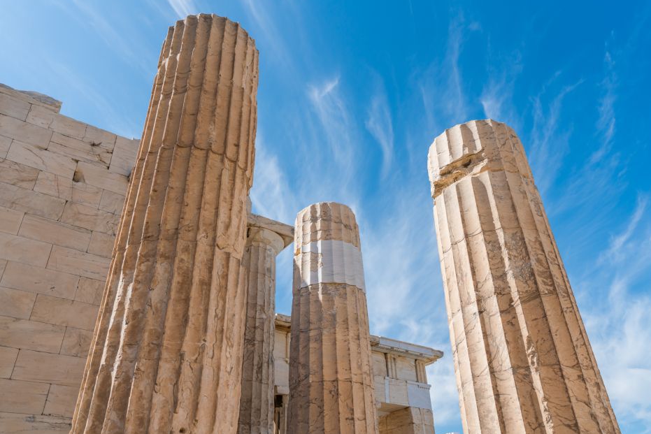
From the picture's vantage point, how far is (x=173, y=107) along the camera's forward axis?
7060mm

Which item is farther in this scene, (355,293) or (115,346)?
(355,293)

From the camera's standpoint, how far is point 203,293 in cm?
543

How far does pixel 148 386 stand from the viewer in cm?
472

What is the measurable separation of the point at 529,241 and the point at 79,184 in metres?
9.34

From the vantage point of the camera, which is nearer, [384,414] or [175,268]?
[175,268]

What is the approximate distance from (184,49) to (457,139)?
447 cm

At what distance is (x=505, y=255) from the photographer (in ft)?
21.2

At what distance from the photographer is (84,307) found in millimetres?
9897

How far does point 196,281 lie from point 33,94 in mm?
9090

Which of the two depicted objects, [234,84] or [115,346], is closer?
[115,346]

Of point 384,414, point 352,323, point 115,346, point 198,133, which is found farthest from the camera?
point 384,414

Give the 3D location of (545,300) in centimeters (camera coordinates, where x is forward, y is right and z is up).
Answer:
(600, 261, -99)

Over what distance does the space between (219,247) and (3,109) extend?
8203 mm

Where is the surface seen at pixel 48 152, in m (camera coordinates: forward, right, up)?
(11.09, -6.09, 1.41)

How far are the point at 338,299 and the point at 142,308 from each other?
706 cm

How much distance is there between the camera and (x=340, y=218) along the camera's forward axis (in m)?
13.3

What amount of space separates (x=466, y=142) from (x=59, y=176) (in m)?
8.56

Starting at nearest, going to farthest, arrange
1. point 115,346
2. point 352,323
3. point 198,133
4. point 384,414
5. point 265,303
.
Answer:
1. point 115,346
2. point 198,133
3. point 352,323
4. point 265,303
5. point 384,414

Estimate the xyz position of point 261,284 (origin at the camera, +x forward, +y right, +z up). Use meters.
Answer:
(14.68, -1.85, -1.95)

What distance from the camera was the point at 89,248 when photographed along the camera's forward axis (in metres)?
10.5

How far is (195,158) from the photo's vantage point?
6.47 meters

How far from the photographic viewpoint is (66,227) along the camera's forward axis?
10476 millimetres
